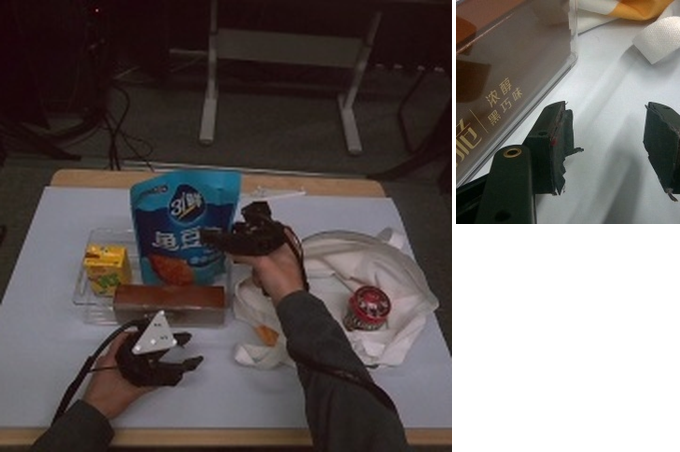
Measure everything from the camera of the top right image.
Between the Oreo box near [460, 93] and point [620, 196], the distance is 8.9 cm.
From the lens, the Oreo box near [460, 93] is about 8.6 cm away.
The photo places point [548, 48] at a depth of 12.3 cm.
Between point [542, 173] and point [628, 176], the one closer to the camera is point [542, 173].
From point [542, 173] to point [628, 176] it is 5.8 cm.
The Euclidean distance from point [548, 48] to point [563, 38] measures 1.5 cm.
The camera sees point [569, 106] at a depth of 13.7 cm.
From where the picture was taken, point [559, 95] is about 14.3 cm away.
